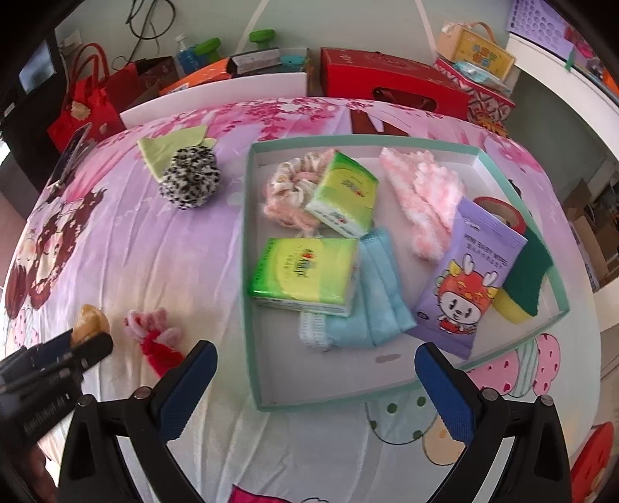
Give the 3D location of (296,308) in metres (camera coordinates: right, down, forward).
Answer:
(-0.011, 0.023, 0.150)

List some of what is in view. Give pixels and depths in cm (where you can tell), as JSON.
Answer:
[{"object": "teal tray", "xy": [247, 240], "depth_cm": 16.8}, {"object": "green cloth", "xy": [158, 151], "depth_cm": 25.3}, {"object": "black-and-white pompom", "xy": [189, 178], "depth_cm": 17.4}, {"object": "phone", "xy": [69, 155]}, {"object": "purple wipes pack", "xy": [468, 279], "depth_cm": 13.4}]

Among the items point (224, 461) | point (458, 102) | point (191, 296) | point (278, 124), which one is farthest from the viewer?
point (458, 102)

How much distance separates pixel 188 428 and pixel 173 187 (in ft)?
0.616

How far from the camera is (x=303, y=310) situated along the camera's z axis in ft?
0.484

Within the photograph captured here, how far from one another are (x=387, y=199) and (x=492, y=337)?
6.27 inches

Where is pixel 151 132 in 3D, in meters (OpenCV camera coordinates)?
(-0.279, -0.243, 0.286)

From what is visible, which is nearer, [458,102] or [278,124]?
[278,124]

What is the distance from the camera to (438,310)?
143 mm

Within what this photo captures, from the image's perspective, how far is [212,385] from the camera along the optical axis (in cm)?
14.1

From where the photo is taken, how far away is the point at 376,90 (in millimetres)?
364

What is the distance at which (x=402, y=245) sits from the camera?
0.189 m

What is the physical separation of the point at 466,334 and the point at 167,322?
22.3 centimetres

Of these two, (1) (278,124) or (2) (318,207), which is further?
(1) (278,124)

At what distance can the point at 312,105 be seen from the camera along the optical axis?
0.302m

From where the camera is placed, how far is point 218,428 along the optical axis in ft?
0.417

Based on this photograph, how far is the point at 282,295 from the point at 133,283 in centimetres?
14.8

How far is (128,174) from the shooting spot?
23.8cm
